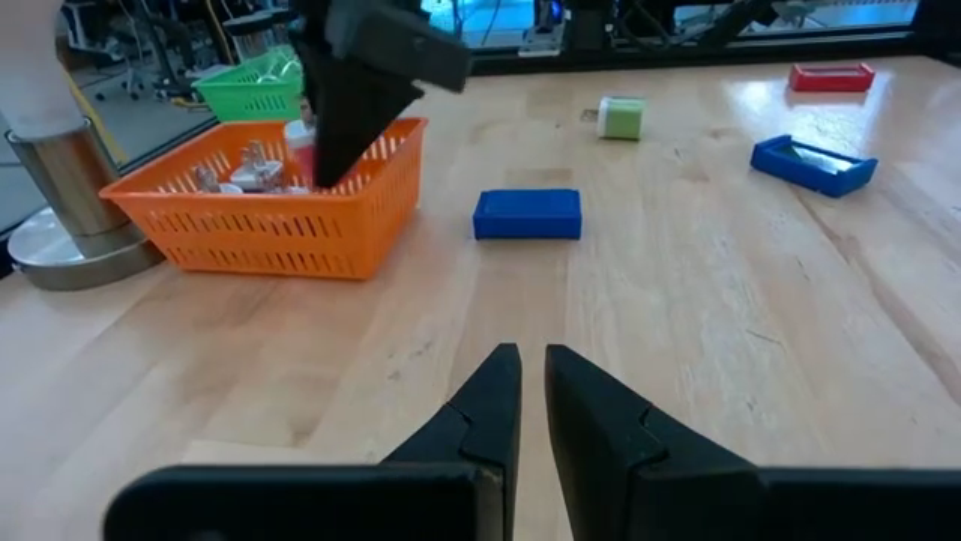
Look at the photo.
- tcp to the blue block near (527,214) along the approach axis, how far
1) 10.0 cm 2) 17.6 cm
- 2) 17.6 cm
